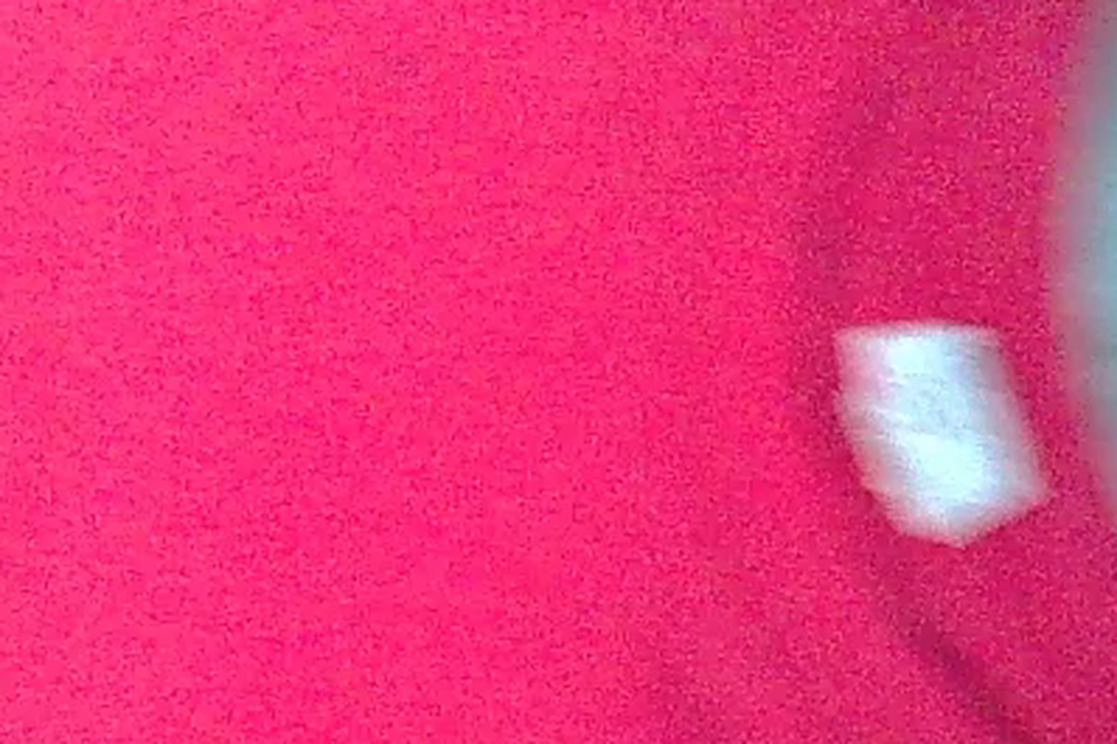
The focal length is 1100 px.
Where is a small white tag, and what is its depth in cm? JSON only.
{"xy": [933, 419], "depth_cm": 16.8}
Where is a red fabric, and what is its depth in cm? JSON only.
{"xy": [197, 428], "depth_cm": 22.9}
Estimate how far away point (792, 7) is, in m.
0.173
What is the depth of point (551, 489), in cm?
19.6
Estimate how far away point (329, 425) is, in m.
0.215
